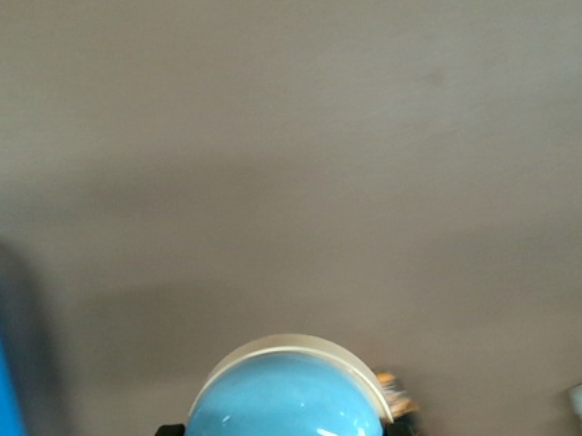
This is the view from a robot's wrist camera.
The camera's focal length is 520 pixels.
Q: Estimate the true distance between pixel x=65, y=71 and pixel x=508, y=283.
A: 0.299 meters.
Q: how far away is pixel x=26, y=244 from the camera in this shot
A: 0.321 meters.
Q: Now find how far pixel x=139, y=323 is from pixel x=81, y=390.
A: 0.061 meters.
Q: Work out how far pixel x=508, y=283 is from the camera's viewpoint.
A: 0.334 meters.
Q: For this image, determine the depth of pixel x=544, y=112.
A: 0.317 meters.
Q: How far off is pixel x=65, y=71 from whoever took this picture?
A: 0.307 meters.
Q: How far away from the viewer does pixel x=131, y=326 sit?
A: 0.331 meters.
